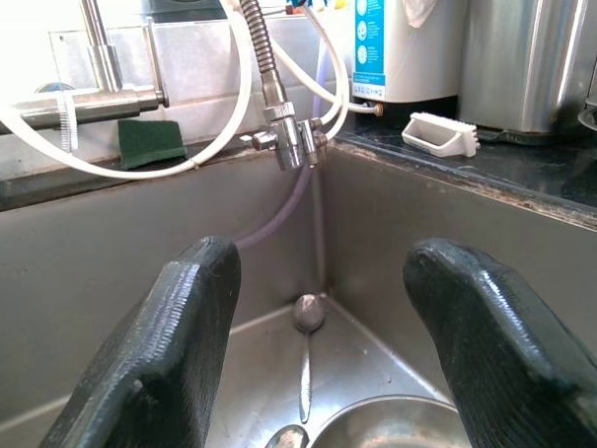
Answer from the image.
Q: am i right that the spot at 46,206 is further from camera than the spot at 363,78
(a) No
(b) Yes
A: a
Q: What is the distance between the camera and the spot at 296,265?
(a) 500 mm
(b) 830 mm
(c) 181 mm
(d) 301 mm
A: a
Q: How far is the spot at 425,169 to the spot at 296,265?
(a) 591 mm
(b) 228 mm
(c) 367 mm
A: b
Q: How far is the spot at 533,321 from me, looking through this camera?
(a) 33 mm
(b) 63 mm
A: b
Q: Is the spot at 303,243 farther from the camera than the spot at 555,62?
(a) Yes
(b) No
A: a
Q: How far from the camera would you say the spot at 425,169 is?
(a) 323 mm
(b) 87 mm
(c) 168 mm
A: a
